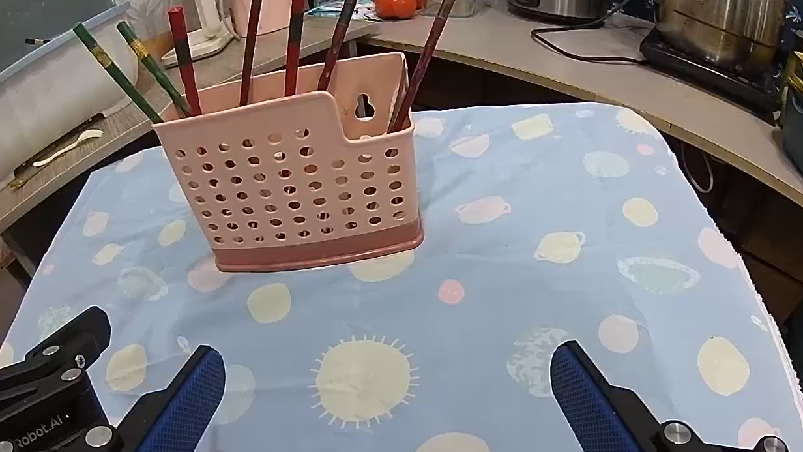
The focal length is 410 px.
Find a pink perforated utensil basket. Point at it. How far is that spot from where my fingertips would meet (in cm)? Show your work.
Where the fingertips would meet: at (392, 349), depth ≈ 12.9 cm
Pink perforated utensil basket: at (289, 183), depth ≈ 27.9 cm
Ahead = object depth − fingertip depth = 27.9 − 12.9 = 15.0 cm
Right of the fingertips ≈ -7.1 cm
Down from the fingertips ≈ -7.5 cm
Distance = √(ahead² + right² + down²) = √(15.0² + (-7.1)² + (-7.5)²) = 18.2 cm
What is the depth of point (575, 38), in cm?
67.1
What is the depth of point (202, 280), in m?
0.332
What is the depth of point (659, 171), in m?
0.337
